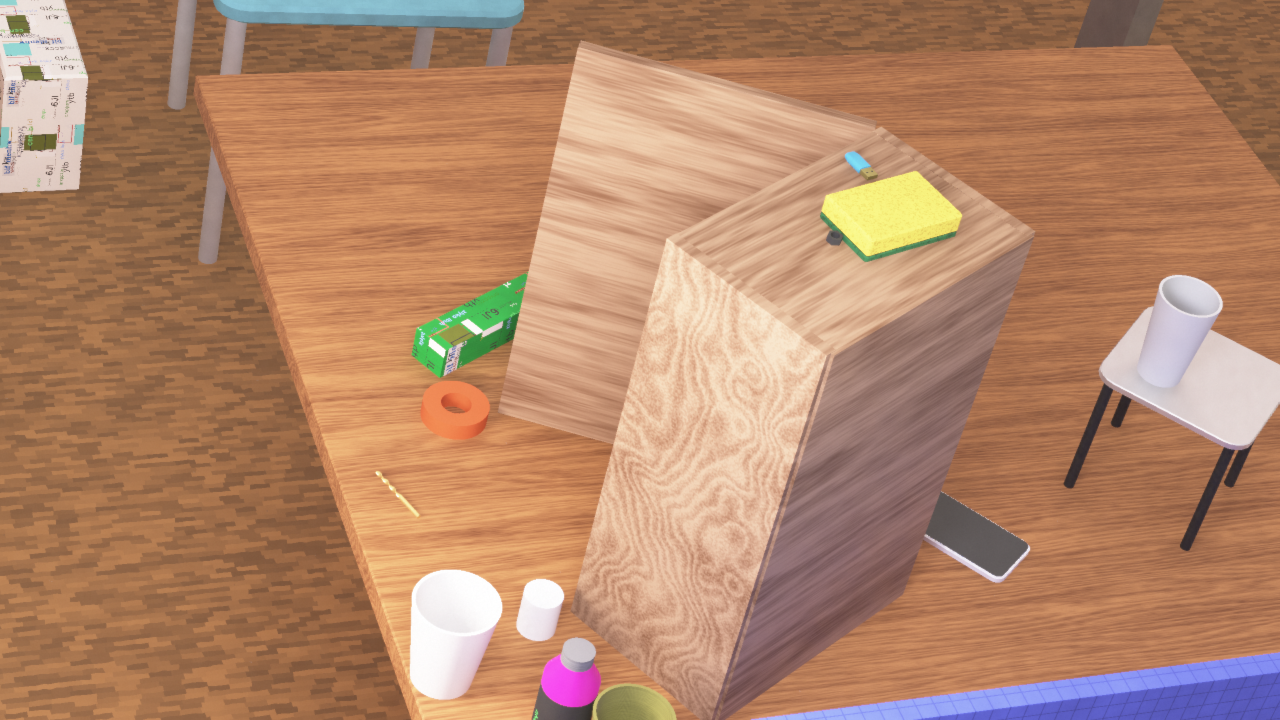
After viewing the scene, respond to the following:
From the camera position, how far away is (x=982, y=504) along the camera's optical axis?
2.922 metres

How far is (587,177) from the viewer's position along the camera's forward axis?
2.673 m

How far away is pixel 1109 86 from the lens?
3.597m

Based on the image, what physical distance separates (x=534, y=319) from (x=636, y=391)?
0.325 meters

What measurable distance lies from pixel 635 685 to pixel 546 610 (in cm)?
14.8

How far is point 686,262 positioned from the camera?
2.383m

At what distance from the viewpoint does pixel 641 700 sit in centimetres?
251.7

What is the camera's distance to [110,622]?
3.512 metres

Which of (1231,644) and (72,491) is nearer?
(1231,644)

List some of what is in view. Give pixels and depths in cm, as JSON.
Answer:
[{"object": "bottle", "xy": [569, 684], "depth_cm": 248.6}, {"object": "plug", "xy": [860, 165], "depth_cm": 251.6}]

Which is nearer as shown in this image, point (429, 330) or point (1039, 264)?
point (429, 330)

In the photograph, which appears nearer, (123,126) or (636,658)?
(636,658)

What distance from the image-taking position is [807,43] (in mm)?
4854

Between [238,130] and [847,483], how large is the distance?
0.994 metres

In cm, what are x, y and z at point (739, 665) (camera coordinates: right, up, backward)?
(9.2, -28.2, -256.2)

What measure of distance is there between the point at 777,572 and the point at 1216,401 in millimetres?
619

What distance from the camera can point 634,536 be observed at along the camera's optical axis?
2573 millimetres

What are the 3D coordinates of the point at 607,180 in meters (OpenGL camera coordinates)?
(-0.031, 0.173, -2.671)
